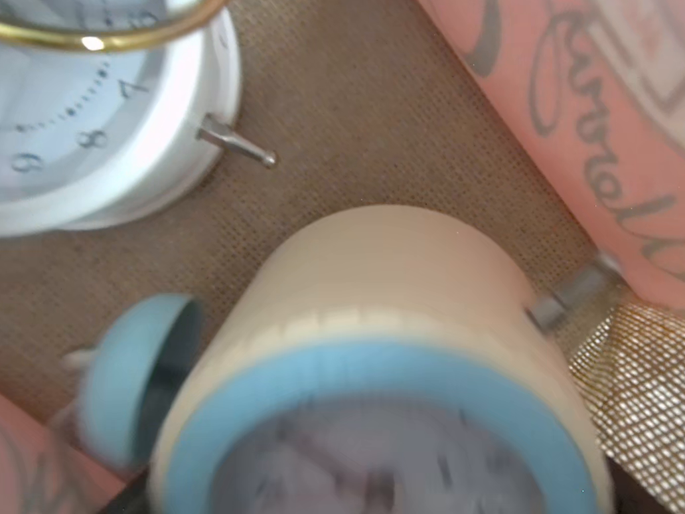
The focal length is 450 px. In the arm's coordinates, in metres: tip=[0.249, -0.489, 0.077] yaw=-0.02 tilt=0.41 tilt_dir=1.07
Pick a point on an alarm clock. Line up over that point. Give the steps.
Alarm clock: at (2, 75)
Going straight down, the gripper lands at: (395, 472)
Error right in the image ≈ -0.074 m
Error up in the image ≈ 0.077 m
Image right, in the arm's axes = (cos(yaw), sin(yaw)) = (cos(-0.02), sin(-0.02)) = (1.000, -0.020)
Image up, in the arm's axes = (-sin(yaw), cos(yaw)) = (0.020, 1.000)
Move = error right × image right + error up × image up = -0.074 × (1.000, -0.020) + 0.077 × (0.020, 1.000) = (-0.072, 0.078) m
Target = tip + move = (0.249, -0.489) + (-0.072, 0.078) = (0.177, -0.411) m
Length of the move = √((-0.072)² + 0.078²) = 0.106 m
Lined up to begin with (within 0.02 m)? 0.106 ≥ 0.02, so no
